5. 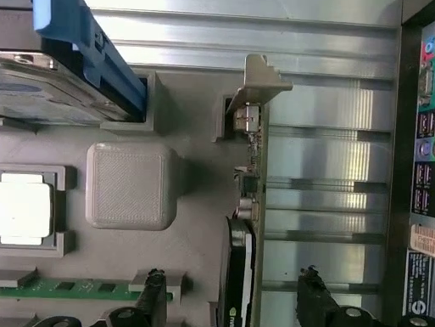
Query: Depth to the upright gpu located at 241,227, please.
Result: 7.1 inches
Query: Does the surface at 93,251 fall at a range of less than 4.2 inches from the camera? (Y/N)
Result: N
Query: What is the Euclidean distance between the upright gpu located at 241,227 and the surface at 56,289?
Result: 5.6 inches
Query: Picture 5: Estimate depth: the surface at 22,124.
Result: 9.0 inches
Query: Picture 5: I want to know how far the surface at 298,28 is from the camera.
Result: 10.1 inches
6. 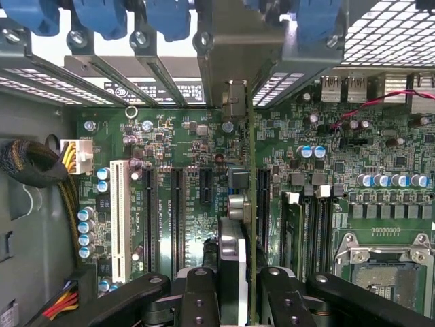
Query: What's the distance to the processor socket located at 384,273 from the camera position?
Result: 7.9 inches
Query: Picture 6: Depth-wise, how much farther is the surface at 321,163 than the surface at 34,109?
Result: 1.5 inches
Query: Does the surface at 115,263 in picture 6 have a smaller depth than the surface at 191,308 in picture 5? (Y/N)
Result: Y
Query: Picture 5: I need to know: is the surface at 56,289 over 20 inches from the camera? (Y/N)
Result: N
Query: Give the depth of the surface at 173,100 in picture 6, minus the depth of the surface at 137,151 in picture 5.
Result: 2.5 inches
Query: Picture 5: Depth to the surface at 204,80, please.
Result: 9.9 inches
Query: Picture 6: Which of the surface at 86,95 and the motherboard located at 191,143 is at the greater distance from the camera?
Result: The motherboard located at 191,143
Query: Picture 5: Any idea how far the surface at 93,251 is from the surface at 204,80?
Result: 6.0 inches
